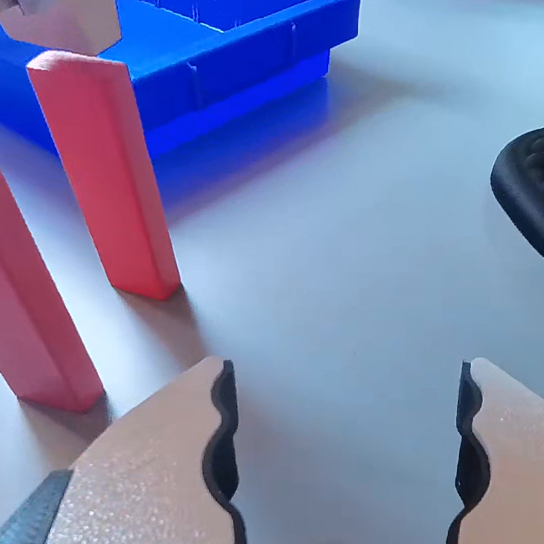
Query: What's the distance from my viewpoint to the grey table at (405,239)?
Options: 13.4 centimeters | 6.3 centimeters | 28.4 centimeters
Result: 28.4 centimeters
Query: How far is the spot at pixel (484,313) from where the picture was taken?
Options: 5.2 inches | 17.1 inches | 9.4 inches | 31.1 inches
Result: 9.4 inches
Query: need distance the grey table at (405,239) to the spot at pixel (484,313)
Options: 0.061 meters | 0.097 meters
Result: 0.061 meters
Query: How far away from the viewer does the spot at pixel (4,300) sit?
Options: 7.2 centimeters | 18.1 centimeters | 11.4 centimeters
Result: 18.1 centimeters
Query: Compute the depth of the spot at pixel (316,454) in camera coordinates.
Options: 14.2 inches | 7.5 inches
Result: 7.5 inches
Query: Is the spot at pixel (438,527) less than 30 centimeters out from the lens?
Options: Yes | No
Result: Yes
